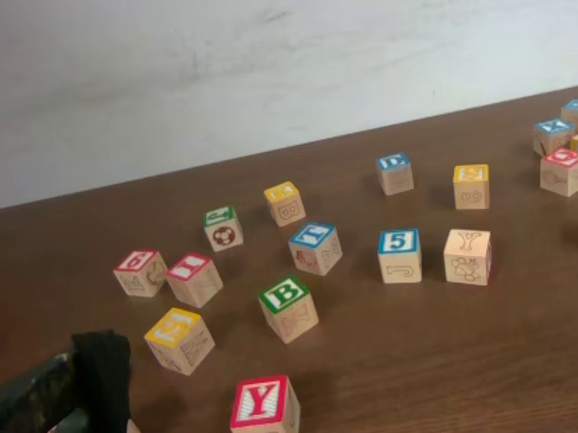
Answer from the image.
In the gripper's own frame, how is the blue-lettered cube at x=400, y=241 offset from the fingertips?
It's 3.7 cm to the right, 11.6 cm down and 22.7 cm forward.
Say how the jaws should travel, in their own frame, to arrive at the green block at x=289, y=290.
Using the gripper's own axes, the move from the fingertips to the green block at x=289, y=290 is 4.6 cm to the left, 13.4 cm down and 19.0 cm forward.
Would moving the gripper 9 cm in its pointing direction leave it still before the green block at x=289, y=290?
yep
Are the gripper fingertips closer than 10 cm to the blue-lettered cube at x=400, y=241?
nope
